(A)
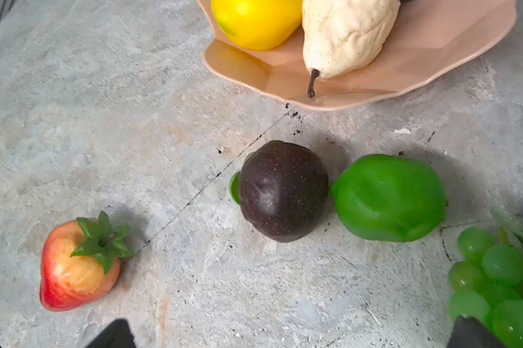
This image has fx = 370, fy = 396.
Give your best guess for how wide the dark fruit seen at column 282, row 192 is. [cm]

5.6

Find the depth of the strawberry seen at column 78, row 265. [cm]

25.4

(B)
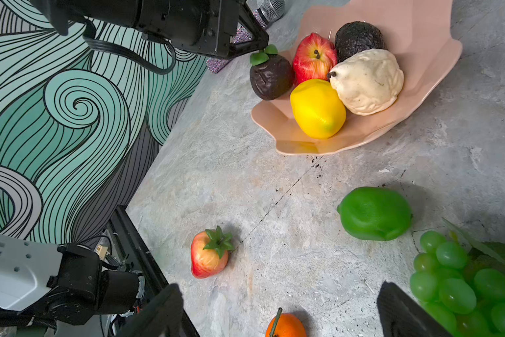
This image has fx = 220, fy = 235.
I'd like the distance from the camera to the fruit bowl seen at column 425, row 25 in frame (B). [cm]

25.0

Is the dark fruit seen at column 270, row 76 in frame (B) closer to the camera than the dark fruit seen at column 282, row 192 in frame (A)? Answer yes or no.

no

